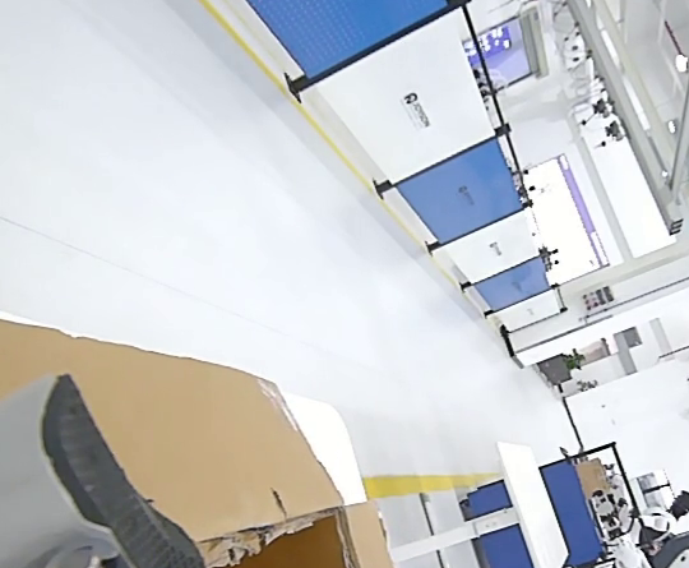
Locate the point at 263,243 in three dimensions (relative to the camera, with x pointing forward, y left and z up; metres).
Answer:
(2.726, 0.336, 0.164)

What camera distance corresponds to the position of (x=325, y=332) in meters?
2.92

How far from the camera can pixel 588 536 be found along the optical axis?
2.88 m

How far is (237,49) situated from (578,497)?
2.98 m

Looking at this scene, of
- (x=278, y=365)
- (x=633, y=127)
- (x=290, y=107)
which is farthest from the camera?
(x=633, y=127)

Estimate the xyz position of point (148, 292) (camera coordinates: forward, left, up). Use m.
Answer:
(1.807, 0.540, -0.030)

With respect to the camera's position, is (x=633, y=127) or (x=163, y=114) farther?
(x=633, y=127)

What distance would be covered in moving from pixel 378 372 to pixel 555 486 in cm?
115.8

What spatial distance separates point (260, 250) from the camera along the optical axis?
2.67 m

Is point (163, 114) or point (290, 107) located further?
point (290, 107)

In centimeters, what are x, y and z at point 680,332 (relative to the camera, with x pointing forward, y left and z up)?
(694.8, -405.9, -53.0)

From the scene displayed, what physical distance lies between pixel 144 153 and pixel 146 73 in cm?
42.1

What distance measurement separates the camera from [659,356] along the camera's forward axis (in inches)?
277.30

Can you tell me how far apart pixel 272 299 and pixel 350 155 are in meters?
2.44

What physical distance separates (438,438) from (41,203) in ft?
9.29

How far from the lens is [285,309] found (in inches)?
103.60

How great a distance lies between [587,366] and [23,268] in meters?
7.03

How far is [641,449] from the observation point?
703.7 centimetres

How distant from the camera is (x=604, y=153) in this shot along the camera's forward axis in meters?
6.91

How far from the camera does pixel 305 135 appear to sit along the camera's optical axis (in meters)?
4.02

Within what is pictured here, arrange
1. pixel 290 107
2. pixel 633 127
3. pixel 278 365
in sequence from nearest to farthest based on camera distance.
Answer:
pixel 278 365 → pixel 290 107 → pixel 633 127

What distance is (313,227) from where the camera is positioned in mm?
3396
